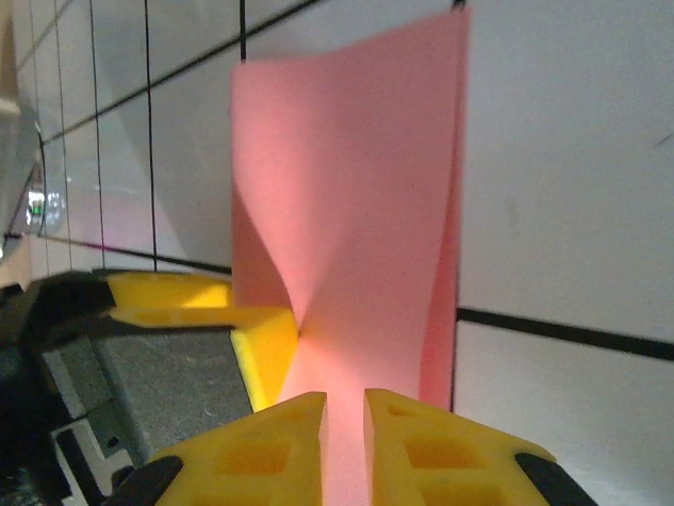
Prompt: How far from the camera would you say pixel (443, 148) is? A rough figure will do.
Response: 11 cm

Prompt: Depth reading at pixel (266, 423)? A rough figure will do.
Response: 7 cm

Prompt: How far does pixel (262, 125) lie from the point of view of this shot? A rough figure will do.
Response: 17 cm

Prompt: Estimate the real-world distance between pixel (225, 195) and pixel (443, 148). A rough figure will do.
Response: 11 cm

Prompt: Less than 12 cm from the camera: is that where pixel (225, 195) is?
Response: No

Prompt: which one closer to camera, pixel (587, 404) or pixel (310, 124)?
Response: Pixel (587, 404)

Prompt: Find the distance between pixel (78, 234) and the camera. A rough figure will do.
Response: 37 cm

